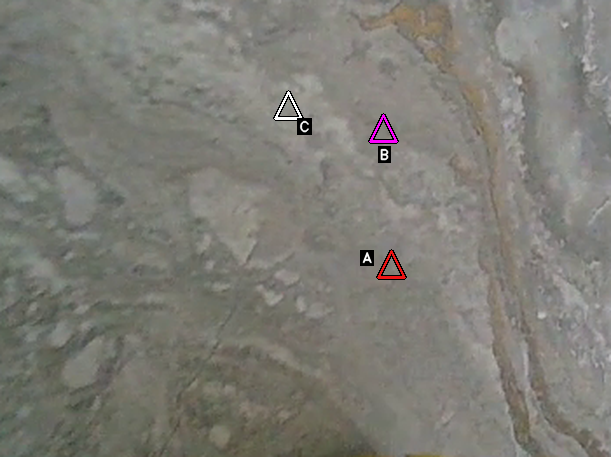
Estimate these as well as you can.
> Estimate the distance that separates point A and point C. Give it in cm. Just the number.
2.5
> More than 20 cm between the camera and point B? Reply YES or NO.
NO
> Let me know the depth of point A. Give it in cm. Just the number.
8.9
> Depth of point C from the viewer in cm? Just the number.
7.8
